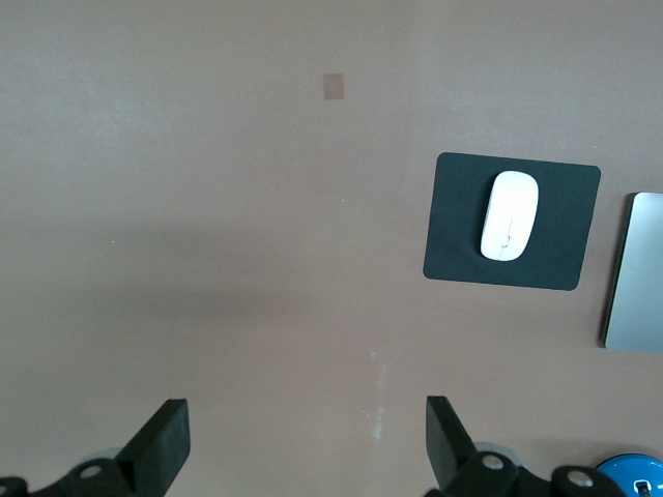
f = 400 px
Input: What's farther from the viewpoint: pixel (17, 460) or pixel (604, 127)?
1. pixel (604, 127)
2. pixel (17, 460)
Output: 2
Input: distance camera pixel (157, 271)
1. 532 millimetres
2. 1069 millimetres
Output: 1
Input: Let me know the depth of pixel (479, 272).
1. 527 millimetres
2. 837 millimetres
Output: 1
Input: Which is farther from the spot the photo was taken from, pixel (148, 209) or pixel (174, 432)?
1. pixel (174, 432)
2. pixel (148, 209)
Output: 2
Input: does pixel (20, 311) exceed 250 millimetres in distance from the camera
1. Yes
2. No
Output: 1
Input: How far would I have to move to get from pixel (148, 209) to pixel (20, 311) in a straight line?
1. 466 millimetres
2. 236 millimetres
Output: 2
